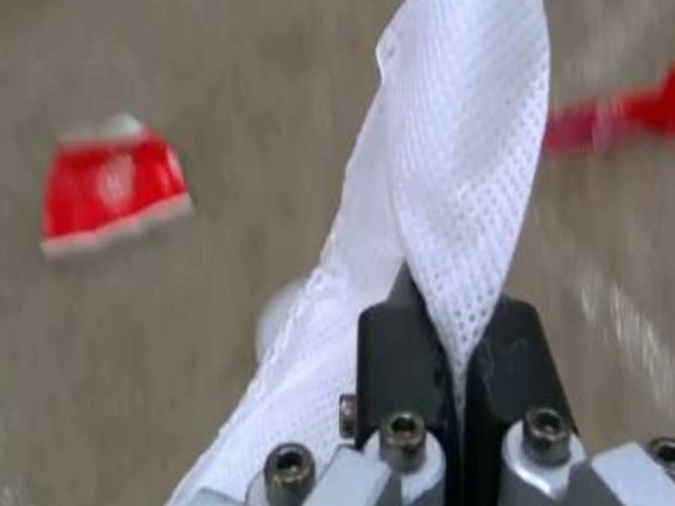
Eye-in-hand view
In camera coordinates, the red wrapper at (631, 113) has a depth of 65.5 cm.
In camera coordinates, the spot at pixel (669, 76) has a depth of 66.5 cm.
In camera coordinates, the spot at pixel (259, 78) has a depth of 76.7 cm.
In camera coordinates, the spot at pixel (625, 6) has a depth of 72.6 cm.
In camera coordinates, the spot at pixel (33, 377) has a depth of 63.4 cm.
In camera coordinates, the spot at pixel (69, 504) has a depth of 56.9 cm.
